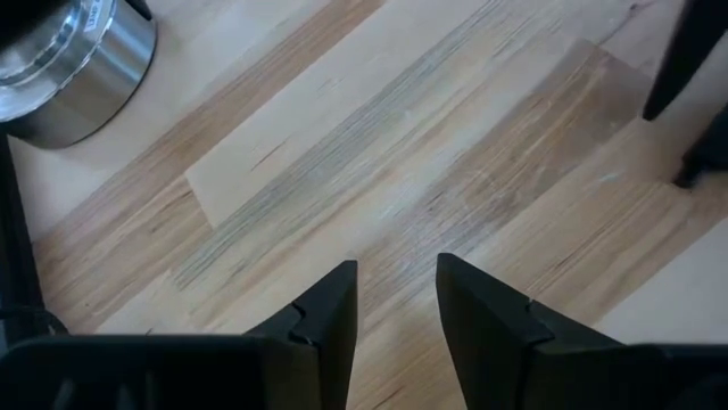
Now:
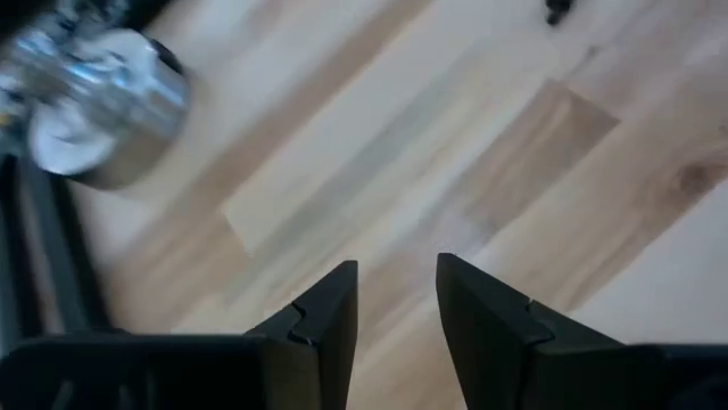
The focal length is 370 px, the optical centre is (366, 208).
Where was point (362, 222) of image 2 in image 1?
[350, 196]
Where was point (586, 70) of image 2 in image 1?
[626, 29]
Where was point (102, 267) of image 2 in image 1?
[37, 238]
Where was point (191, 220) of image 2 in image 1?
[147, 187]
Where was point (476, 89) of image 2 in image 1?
[493, 48]
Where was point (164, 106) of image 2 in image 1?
[123, 54]
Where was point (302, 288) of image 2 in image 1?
[273, 272]
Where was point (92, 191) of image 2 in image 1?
[33, 151]
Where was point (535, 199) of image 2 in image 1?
[561, 177]
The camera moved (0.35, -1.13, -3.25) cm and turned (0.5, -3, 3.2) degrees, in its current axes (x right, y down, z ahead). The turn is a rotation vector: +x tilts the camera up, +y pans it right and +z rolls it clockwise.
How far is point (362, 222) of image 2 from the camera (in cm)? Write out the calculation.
Match in image 1: (350, 196)
Lens distortion: small
With the camera's turn undone = (350, 196) rotated by (-0.5, 3, -3.2) degrees = (369, 200)
Parallax in y = 200 - 222 = -22 px
Pixels from centre = 200 - 208 = -8 px
Depth = (focal length × move down - pixels from centre × move ahead) / parallax = (370 × (-1.13) - (-8) × (-3.25)) / (-22) = (-418.1 - 26) / (-22) = -444.1 / (-22) = 20.2 cm
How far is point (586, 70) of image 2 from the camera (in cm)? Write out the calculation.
Match in image 1: (626, 29)
Lens distortion: small
With the camera's turn undone = (626, 29) rotated by (-0.5, 3, -3.2) degrees = (644, 11)
Parallax in y = 11 - 70 = -59 px
Pixels from centre = 11 - 208 = -197 px
Depth = (focal length × move down - pixels from centre × move ahead) / parallax = (370 × (-1.13) - (-197) × (-3.25)) / (-59) = (-418.1 - 640.25) / (-59) = -1058.35 / (-59) = 17.9 cm
